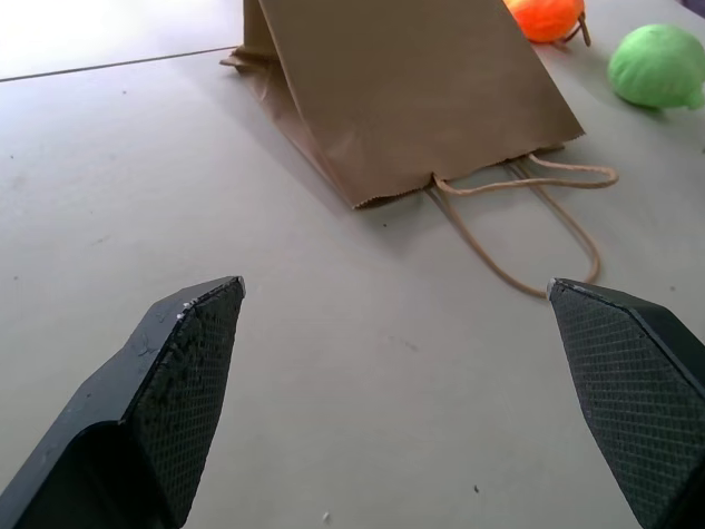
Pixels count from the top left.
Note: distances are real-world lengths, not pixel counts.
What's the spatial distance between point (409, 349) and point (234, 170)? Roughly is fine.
Estimated: 14 cm.

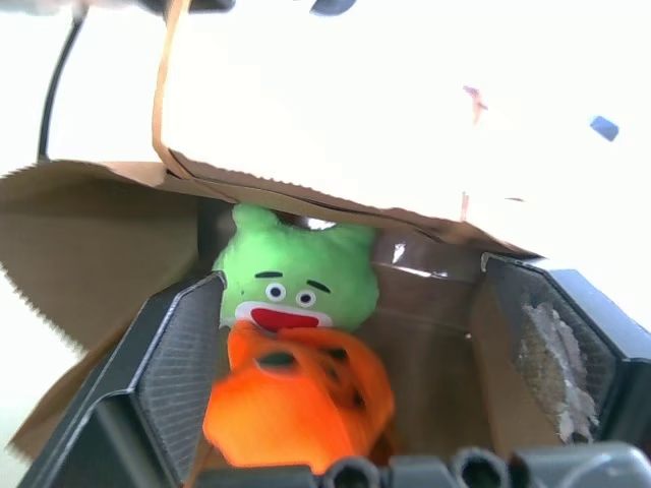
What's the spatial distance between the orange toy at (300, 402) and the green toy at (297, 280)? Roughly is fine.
Estimated: 7 cm.

